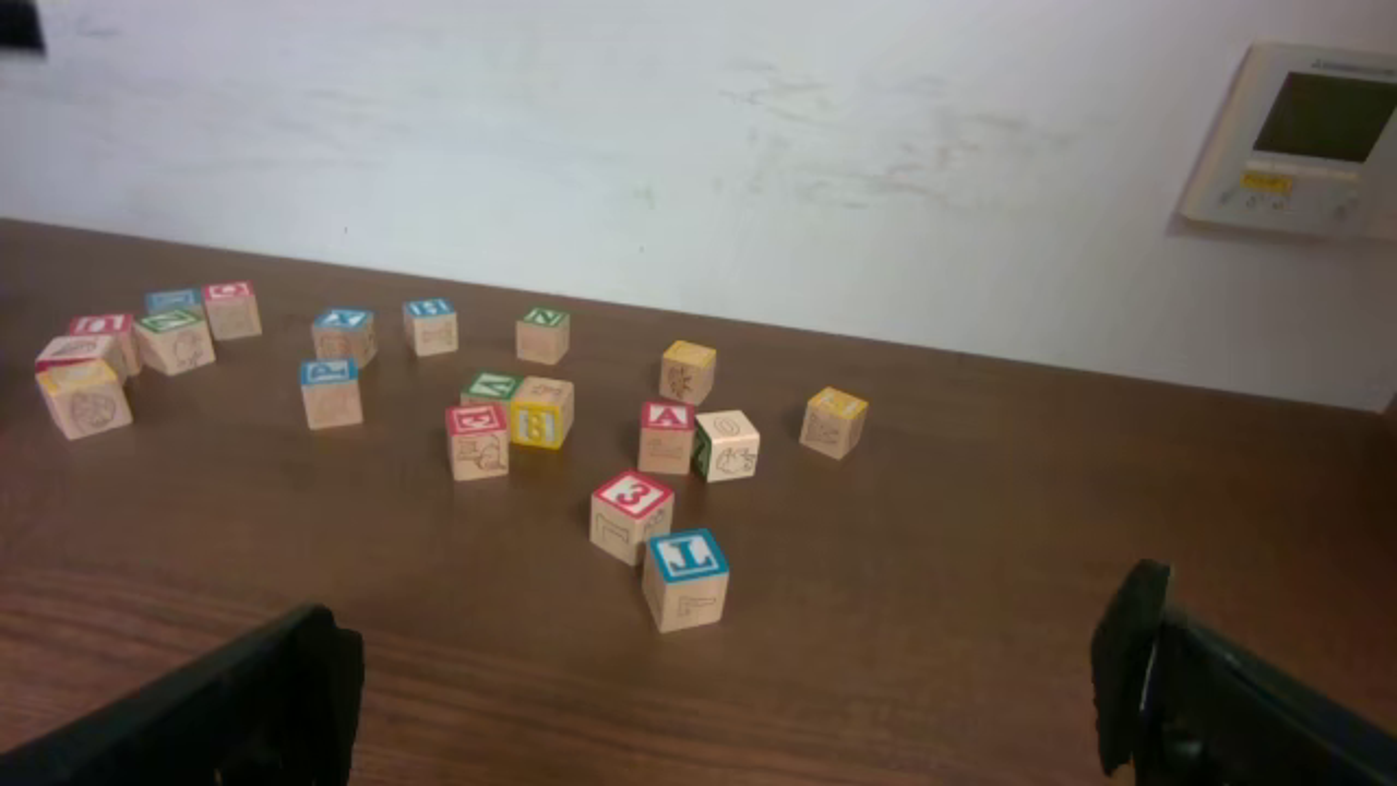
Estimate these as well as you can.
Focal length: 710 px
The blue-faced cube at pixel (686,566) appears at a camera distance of 12 inches.
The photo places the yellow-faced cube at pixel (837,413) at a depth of 17 inches.
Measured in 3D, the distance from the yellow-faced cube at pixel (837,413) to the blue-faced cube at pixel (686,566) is 7 inches.
